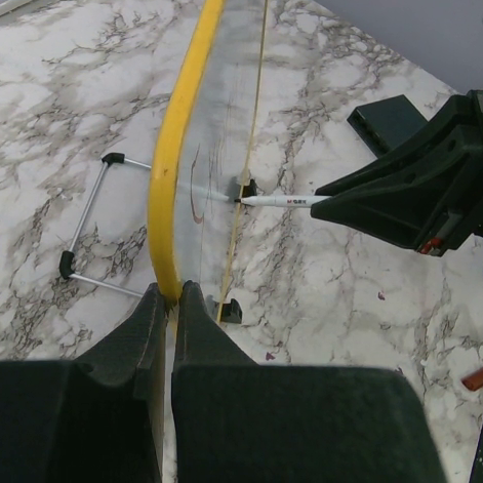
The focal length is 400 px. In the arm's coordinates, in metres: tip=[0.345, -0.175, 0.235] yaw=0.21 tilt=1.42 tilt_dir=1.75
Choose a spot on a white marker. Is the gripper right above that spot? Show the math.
White marker: at (283, 201)
Spot straight below the gripper: (136, 398)
Error right in the picture ≈ 0.103 m
Error up in the picture ≈ 0.138 m
Picture right, in the arm's axes = (cos(yaw), sin(yaw)) = (cos(0.21), sin(0.21)) = (0.978, 0.208)
Picture up, in the arm's axes = (-sin(yaw), cos(yaw)) = (-0.208, 0.978)
Move = error right · picture right + error up · picture up = 0.103 · (0.978, 0.208) + 0.138 · (-0.208, 0.978) = (0.072, 0.156) m
Goal = tip + move = (0.345, -0.175) + (0.072, 0.156) = (0.417, -0.019) m
Distance to move = √(0.072² + 0.156²) = 0.172 m
Lined up (within 0.02 m)? 0.172 ≥ 0.02, so no
